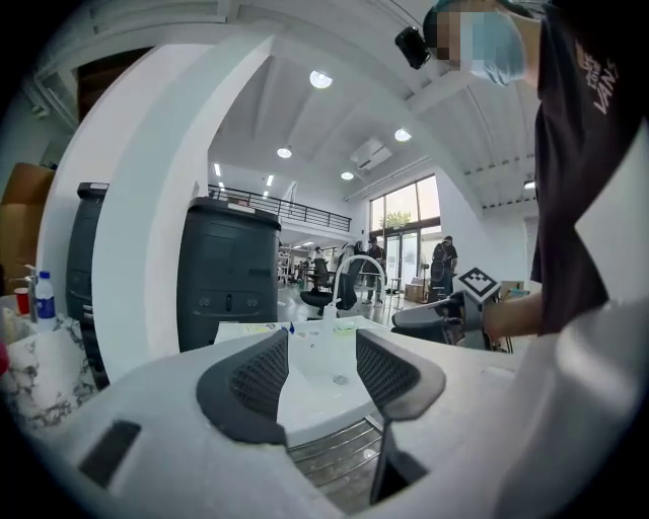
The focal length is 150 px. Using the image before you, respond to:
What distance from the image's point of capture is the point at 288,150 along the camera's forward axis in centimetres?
483.4

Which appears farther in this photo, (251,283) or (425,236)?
(425,236)

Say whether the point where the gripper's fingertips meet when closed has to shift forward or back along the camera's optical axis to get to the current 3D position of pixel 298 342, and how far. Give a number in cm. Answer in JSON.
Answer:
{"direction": "forward", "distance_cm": 43.6}

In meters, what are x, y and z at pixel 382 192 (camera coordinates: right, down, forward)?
(2.606, -2.993, 6.397)

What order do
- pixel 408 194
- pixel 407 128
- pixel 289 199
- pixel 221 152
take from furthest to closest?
pixel 289 199 > pixel 408 194 > pixel 221 152 > pixel 407 128

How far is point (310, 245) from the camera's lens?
7.314 m

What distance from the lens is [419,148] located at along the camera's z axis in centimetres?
393.3

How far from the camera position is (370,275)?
322.9 cm

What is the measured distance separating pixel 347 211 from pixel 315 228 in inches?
81.63

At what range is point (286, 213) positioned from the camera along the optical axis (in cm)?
628.6

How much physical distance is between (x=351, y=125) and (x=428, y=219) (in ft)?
12.940

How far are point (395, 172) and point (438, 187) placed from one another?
5.367ft

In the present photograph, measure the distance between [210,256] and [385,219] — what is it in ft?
22.121

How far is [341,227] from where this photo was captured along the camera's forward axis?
7525mm

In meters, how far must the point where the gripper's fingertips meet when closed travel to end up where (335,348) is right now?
0.567

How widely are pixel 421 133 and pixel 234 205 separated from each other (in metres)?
2.054

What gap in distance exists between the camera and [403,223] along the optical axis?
5544 millimetres

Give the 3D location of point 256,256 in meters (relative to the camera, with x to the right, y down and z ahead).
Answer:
(-0.362, -0.005, 0.760)

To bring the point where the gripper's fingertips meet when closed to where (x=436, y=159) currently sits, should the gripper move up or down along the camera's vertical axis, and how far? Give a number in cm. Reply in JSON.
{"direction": "up", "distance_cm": 143.2}

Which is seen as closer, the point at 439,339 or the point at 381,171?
the point at 439,339

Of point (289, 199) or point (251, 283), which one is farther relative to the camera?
point (289, 199)

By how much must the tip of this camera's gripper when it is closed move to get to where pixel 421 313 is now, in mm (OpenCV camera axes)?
(142, 34, 99)

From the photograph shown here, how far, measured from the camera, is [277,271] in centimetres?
88.0

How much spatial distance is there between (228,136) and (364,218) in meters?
6.449

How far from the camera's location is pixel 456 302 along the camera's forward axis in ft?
0.623

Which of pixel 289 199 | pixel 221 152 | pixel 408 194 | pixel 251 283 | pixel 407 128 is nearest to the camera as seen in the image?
pixel 251 283

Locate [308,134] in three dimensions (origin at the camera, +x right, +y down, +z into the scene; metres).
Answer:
(-0.551, -4.134, 4.281)
